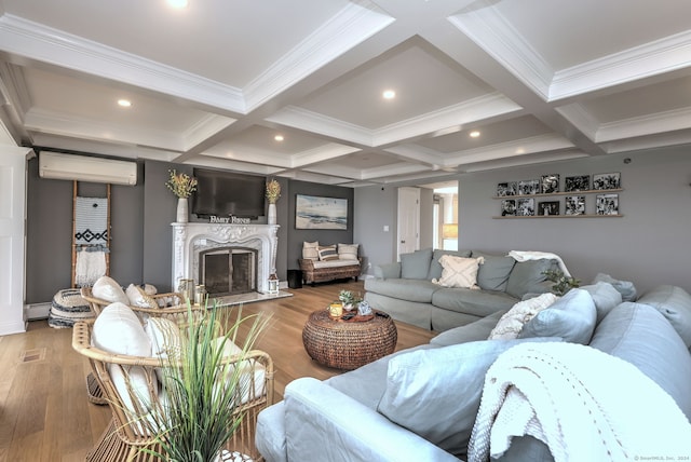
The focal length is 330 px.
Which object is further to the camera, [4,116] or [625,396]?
[4,116]

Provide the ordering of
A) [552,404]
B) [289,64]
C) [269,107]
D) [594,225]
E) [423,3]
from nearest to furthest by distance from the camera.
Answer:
[552,404] → [423,3] → [289,64] → [269,107] → [594,225]

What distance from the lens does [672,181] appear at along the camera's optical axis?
411cm

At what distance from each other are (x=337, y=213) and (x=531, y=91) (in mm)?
5735

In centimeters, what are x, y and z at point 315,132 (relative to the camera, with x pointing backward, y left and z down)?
(-365, 33, -110)

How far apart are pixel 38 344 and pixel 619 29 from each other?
564 cm

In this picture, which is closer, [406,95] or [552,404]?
[552,404]

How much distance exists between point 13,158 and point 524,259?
6000 millimetres

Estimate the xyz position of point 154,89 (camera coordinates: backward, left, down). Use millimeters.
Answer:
(-2578, 1499, -1117)

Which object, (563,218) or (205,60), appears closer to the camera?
(205,60)

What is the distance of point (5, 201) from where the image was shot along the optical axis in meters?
3.59

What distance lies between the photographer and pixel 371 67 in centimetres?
252

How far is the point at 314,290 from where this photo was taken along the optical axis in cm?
650

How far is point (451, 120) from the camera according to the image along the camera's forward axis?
342 centimetres

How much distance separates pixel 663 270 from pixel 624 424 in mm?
4936

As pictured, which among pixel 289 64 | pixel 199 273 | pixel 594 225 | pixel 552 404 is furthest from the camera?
pixel 199 273

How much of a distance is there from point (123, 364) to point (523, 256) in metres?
4.13

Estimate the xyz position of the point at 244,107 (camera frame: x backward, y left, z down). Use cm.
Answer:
(-304, 94, -115)

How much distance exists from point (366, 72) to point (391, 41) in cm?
73

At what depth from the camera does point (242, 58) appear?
245 centimetres

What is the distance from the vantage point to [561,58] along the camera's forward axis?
2.44 m

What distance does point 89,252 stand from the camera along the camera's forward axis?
461cm

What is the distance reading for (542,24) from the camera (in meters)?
2.04
